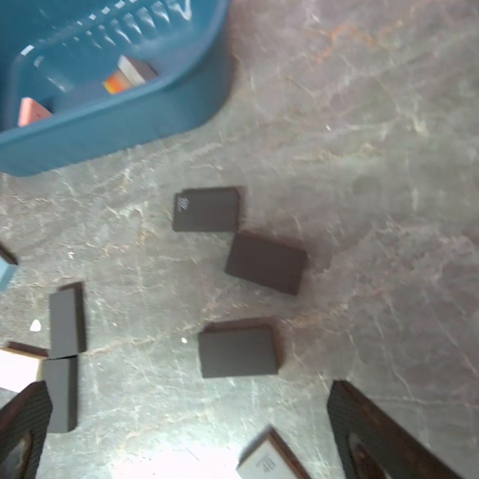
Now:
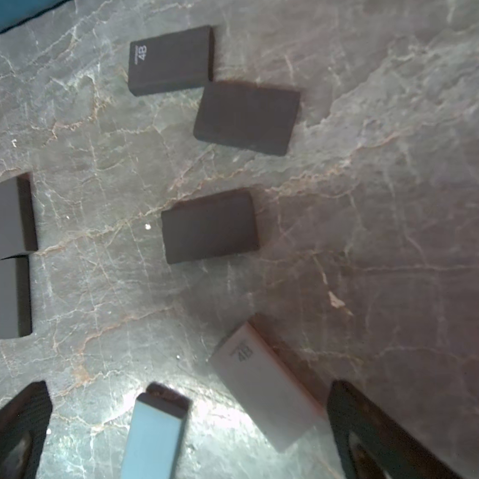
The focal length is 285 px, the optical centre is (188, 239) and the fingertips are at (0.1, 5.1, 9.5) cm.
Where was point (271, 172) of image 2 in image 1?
[286, 306]
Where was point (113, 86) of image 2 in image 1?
[158, 220]
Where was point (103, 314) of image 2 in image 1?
[143, 415]
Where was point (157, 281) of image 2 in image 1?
[192, 390]
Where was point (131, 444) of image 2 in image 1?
out of view
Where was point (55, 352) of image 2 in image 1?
[97, 447]
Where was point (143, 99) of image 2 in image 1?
[182, 234]
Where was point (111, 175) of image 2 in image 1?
[154, 293]
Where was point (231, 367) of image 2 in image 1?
[257, 477]
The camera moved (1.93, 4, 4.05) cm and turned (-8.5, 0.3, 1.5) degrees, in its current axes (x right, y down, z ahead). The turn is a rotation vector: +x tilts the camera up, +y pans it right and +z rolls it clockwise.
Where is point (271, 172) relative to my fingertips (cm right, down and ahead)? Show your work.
In image 1: (286, 306)
Lens distortion: small, but non-square pixels can throw off triangulation
Depth by eye ≈ 13.4 cm
Right of the camera ≈ 3.9 cm
Down from the camera ≈ -2.9 cm
From the fingertips = (right, down, depth) - fingertips = (3.9, -2.9, 13.4) - (0.1, 5.1, 9.5) = (3.8, -8.0, 3.9) cm
Between the fingers? no
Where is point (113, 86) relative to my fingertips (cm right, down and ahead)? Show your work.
In image 1: (158, 220)
Lens distortion: small, but non-square pixels can throw off triangulation
Depth by eye ≈ 16.6 cm
Right of the camera ≈ -4.3 cm
Down from the camera ≈ -8.3 cm
From the fingertips = (right, down, depth) - fingertips = (-4.3, -8.3, 16.6) - (0.1, 5.1, 9.5) = (-4.4, -13.4, 7.1) cm
Between the fingers? no
